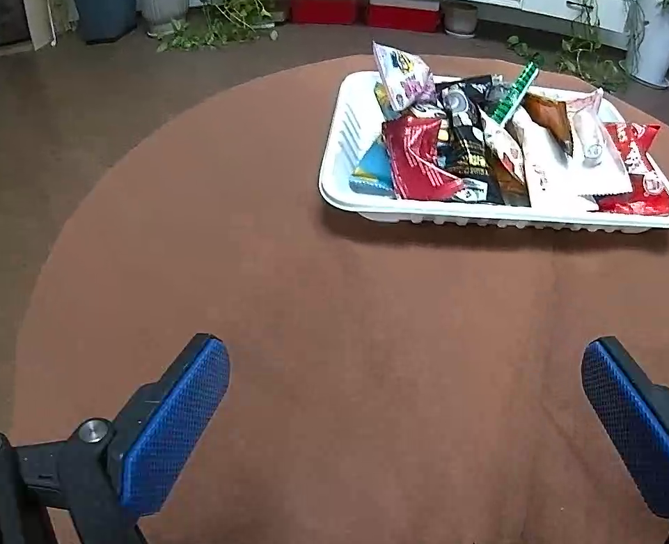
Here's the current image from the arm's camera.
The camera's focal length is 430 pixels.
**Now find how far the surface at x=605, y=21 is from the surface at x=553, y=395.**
roughly 215.4 centimetres

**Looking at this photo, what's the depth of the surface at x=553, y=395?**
roughly 18.8 centimetres

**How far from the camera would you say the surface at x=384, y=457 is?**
roughly 17.6 centimetres

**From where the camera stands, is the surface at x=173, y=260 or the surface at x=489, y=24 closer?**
the surface at x=173, y=260

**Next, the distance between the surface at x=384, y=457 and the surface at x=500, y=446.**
roughly 5.2 centimetres

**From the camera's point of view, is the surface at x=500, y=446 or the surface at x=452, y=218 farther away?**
the surface at x=452, y=218

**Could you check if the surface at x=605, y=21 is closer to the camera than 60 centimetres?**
no

